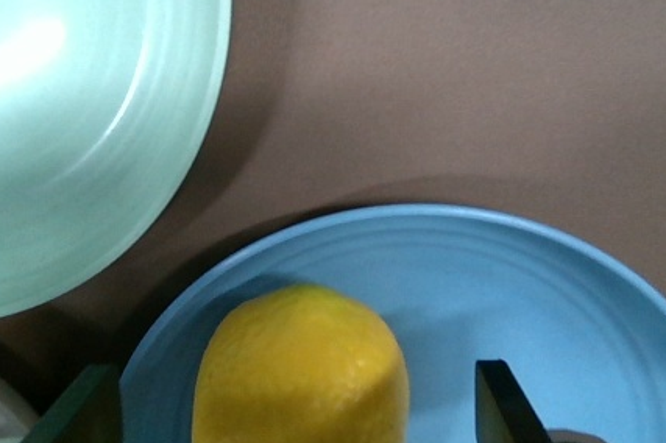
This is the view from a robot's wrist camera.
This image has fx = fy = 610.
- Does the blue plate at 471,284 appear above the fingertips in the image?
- yes
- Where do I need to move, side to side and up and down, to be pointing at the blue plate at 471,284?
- right by 0.050 meters, then up by 0.018 meters
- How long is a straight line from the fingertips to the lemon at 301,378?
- 0.017 meters
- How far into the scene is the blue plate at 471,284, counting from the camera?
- 0.179 meters
